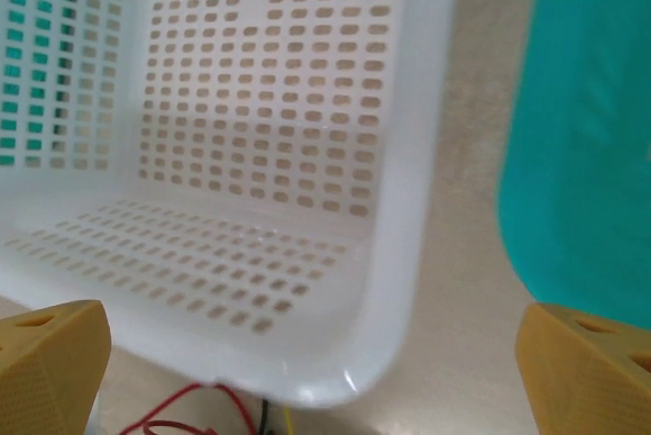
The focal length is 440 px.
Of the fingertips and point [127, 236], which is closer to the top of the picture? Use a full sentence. Point [127, 236] is nearer the top of the picture than the fingertips.
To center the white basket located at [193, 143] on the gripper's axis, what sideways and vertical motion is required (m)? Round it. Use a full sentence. To center the white basket located at [193, 143] on the tool axis, the gripper moves 0.08 m to the left and 0.04 m down.
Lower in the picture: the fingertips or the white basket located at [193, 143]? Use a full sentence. In the picture, the fingertips appear lower than the white basket located at [193, 143].
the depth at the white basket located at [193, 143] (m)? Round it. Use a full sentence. The white basket located at [193, 143] sits 0.28 m from the camera.
